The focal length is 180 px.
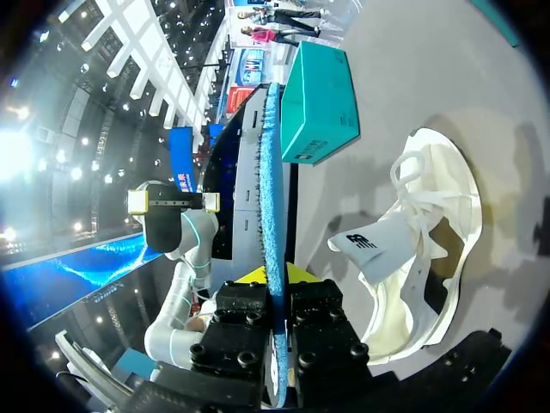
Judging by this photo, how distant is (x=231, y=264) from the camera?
2.55m

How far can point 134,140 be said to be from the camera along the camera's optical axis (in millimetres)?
4230

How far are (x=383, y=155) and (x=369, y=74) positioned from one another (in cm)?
20.3

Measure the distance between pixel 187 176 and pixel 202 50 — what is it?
566.1cm

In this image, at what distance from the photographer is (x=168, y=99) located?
208.63 inches

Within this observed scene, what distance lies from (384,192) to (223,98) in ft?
24.35

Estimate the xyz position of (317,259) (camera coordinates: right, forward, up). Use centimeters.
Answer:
(14.3, 63.8, -22.6)

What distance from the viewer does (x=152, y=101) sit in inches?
181.82

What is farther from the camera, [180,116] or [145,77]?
[180,116]

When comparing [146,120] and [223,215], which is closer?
[223,215]

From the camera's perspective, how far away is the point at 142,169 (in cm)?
482.6

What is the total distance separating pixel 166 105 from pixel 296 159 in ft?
23.60

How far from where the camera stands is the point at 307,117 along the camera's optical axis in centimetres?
36.2

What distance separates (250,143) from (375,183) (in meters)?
2.52

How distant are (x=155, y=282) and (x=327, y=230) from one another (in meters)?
7.66

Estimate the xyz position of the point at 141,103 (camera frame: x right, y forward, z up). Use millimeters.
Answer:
(-4448, 4044, 3057)

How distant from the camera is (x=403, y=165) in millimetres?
194

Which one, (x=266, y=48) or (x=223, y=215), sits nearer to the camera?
(x=223, y=215)

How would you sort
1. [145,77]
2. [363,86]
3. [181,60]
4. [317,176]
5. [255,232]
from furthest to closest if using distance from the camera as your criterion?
1. [181,60]
2. [145,77]
3. [255,232]
4. [317,176]
5. [363,86]

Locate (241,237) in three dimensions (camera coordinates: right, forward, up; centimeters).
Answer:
(-53.7, 257.2, -56.1)

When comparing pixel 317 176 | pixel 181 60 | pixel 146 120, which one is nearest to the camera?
pixel 317 176

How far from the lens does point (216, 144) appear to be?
2609 mm

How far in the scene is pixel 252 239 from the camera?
257.8 centimetres
